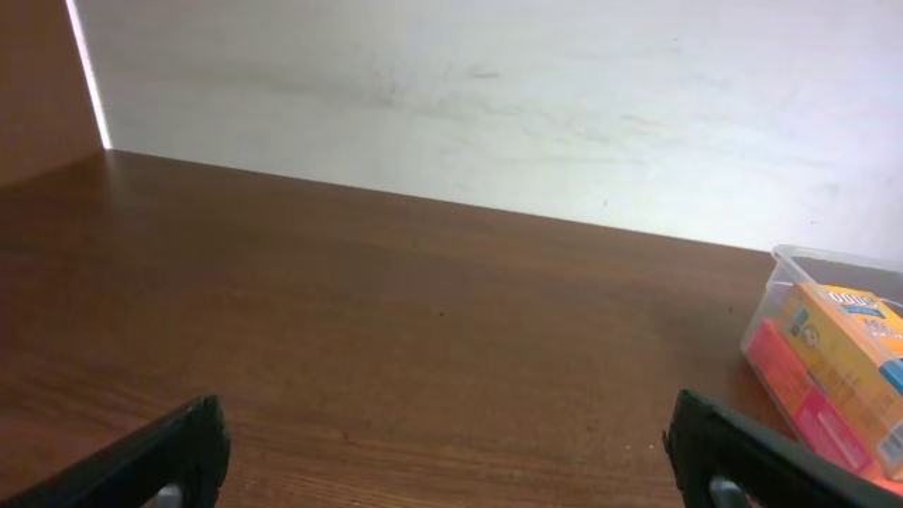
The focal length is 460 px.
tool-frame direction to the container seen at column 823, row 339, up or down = down
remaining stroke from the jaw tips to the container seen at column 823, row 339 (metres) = 0.195
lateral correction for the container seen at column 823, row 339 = right
